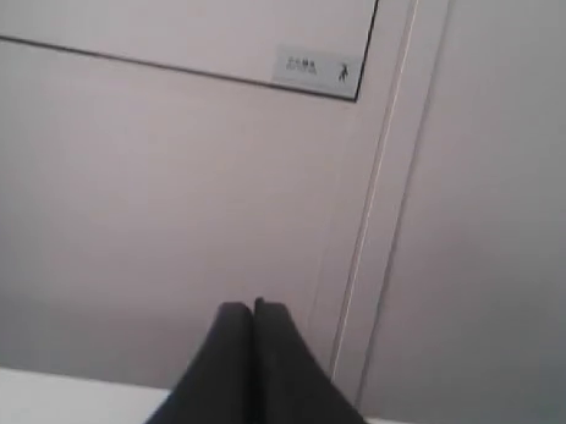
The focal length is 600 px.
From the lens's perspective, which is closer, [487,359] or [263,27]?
[263,27]

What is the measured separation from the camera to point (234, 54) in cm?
86.0

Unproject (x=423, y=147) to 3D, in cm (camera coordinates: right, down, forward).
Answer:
(20.7, -9.6, 90.6)

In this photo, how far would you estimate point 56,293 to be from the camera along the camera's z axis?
938 millimetres

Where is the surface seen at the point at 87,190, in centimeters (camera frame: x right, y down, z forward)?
(-29.8, -3.3, 90.2)

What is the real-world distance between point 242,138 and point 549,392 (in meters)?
0.64

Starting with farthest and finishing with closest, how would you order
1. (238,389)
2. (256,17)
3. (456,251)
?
(456,251), (256,17), (238,389)

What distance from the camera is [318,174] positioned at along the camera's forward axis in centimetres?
91.2

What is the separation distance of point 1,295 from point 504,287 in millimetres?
784

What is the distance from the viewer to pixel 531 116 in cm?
90.3

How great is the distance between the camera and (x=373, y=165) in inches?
35.88

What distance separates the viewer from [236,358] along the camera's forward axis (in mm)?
93

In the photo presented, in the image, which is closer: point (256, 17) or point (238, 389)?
point (238, 389)

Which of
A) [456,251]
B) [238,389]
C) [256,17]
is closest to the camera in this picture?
[238,389]

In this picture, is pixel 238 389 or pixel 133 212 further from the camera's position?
pixel 133 212

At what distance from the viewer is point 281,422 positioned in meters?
0.08

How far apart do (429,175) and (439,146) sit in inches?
1.80

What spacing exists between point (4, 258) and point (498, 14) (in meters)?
0.82

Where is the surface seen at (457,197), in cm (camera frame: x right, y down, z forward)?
(26.2, -2.3, 92.7)

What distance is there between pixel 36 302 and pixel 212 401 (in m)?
0.95

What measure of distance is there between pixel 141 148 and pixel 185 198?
10.1 centimetres

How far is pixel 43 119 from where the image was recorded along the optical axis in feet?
2.87

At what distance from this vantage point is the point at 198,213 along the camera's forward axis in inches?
36.20
